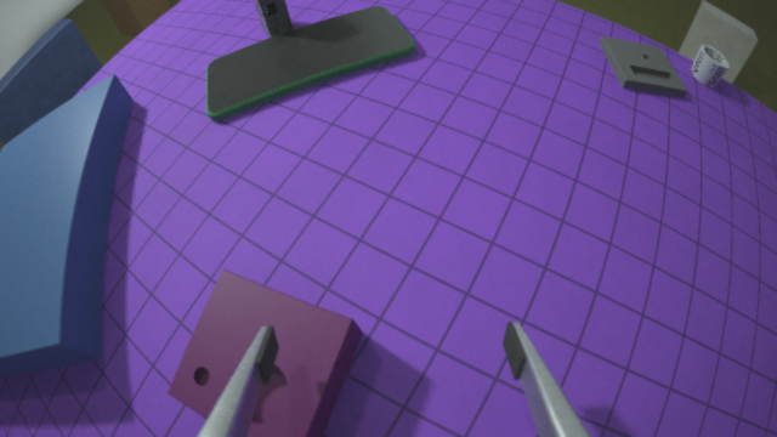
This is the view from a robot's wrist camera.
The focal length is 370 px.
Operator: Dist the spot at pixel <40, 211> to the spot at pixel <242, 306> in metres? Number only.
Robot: 0.180
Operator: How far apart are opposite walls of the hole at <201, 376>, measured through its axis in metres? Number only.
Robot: 0.008
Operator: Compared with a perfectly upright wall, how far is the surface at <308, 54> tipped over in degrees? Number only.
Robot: 90
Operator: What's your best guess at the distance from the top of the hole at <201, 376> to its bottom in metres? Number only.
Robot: 0.004
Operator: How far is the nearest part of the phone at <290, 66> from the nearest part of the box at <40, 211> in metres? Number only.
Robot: 0.080
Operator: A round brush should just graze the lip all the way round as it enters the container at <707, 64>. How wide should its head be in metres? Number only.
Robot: 0.024
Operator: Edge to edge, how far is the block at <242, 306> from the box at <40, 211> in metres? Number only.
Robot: 0.073
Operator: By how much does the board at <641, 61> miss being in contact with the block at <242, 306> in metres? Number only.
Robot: 0.242
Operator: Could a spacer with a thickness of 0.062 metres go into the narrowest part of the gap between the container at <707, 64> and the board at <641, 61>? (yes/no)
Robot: No
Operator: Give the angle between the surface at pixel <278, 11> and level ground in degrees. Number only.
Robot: 90
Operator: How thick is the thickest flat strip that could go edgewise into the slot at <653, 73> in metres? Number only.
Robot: 0.012
